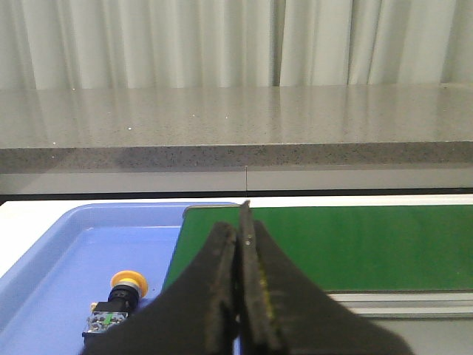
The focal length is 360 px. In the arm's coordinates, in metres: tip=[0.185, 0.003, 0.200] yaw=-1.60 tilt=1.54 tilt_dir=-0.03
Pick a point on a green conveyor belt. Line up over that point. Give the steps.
Green conveyor belt: at (372, 248)
Where the gripper would land: below the image
Gap right in the image: about 0.132 m
Gap up in the image: about 0.196 m
Image right, in the arm's axes = (cos(yaw), sin(yaw)) = (cos(-1.60), sin(-1.60)) = (-0.029, -1.000)
Image up, in the arm's axes = (-sin(yaw), cos(yaw)) = (1.000, -0.029)
Move = gap right * image right + gap up * image up = 0.132 * (-0.029, -1.000) + 0.196 * (1.000, -0.029) = (0.192, -0.138) m
New position = tip + move = (0.185, 0.003) + (0.192, -0.138) = (0.377, -0.135) m
Distance to move = sqrt(0.192^2 + (-0.138)^2) = 0.236 m
Lined up before moving (within 0.02 m)? 0.236 >= 0.02, so no
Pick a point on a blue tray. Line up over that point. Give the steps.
Blue tray: at (97, 240)
Where the gripper would land: below the image
Gap right in the image: about -0.177 m
Gap up in the image: about 0.314 m
Image right, in the arm's axes = (cos(yaw), sin(yaw)) = (cos(-1.60), sin(-1.60)) = (-0.029, -1.000)
Image up, in the arm's axes = (-sin(yaw), cos(yaw)) = (1.000, -0.029)
Move = gap right * image right + gap up * image up = -0.177 * (-0.029, -1.000) + 0.314 * (1.000, -0.029) = (0.319, 0.168) m
New position = tip + move = (0.185, 0.003) + (0.319, 0.168) = (0.504, 0.171) m
Distance to move = sqrt(0.319^2 + 0.168^2) = 0.361 m
Lined up before moving (within 0.02 m)? 0.361 >= 0.02, so no
